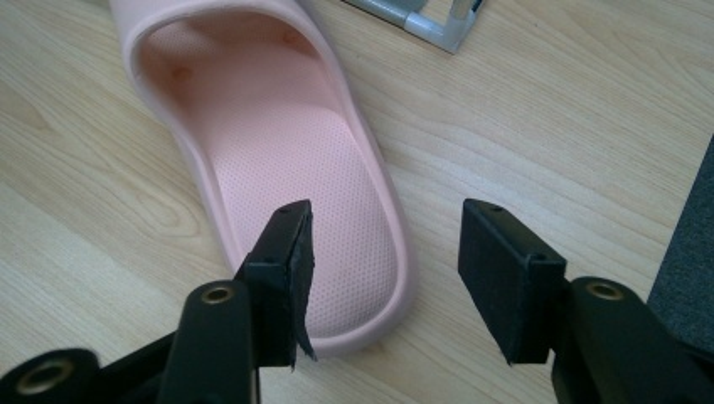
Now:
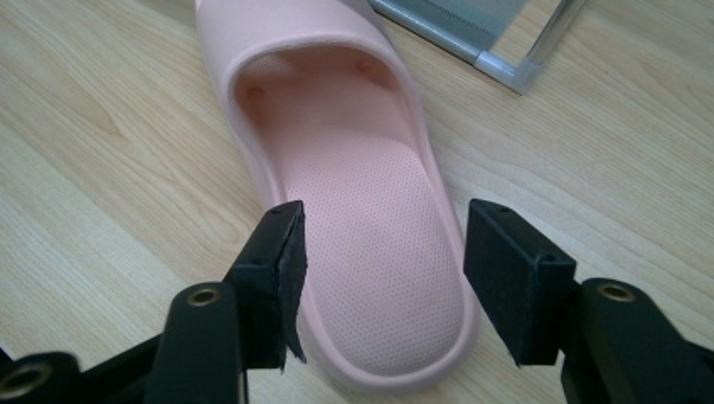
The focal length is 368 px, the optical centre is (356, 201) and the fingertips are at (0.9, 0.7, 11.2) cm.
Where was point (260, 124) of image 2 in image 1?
[184, 103]
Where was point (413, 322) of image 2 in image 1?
[350, 279]
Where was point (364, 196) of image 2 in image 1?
[294, 166]
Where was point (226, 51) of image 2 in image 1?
[125, 24]
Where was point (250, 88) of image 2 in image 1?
[175, 69]
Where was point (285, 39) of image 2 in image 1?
[182, 6]
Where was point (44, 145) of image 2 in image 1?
out of view
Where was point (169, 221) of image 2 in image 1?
[107, 211]
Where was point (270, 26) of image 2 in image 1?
out of view
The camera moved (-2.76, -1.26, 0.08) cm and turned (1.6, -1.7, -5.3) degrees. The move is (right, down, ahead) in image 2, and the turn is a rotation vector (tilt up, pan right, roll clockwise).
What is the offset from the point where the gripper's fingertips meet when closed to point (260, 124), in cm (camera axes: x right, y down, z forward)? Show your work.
Match in image 1: (184, 103)
Lens distortion: small
With the camera's turn undone = (184, 103) rotated by (-1.6, 1.7, 5.3) degrees = (207, 100)
Shift in x = 207 − 260 = -53 px
Pixels from centre = 207 − 356 = -149 px
Depth = (focal length × move right − pixels from centre × move ahead) ÷ shift = (368 × (-2.76) − (-149) × 0.08) ÷ (-53) = (-1015.68 − (-11.92)) ÷ (-53) = -1003.76 ÷ (-53) = 18.9 cm
Right of the camera = (x − centre x) × depth ÷ focal length = (260 − 356) × 18.9 ÷ 368 = -4.9 cm
Down from the camera = (y − centre y) × depth ÷ focal length = (124 − 201) × 18.9 ÷ 368 = -4.0 cm
Offset = (right, down, depth) − fingertips = (-4.9, -4.0, 18.9) − (0.9, 0.7, 11.2) = (-5.8, -4.7, 7.7) cm
Between the fingers? no
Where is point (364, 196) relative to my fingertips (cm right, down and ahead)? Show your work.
Match in image 1: (294, 166)
Lens distortion: small
With the camera's turn undone = (294, 166) rotated by (-1.6, 1.7, 5.3) degrees = (308, 171)
Shift in x = 308 − 364 = -56 px
Pixels from centre = 308 − 356 = -48 px
Depth = (focal length × move right − pixels from centre × move ahead) ÷ shift = (368 × (-2.76) − (-48) × 0.08) ÷ (-56) = (-1015.68 − (-3.84)) ÷ (-56) = -1011.84 ÷ (-56) = 18.1 cm
Right of the camera = (x − centre x) × depth ÷ focal length = (364 − 356) × 18.1 ÷ 368 = 0.4 cm
Down from the camera = (y − centre y) × depth ÷ focal length = (196 − 201) × 18.1 ÷ 368 = -0.2 cm
Offset = (right, down, depth) − fingertips = (0.4, -0.2, 18.1) − (0.9, 0.7, 11.2) = (-0.5, -0.9, 6.9) cm
Between the fingers? no
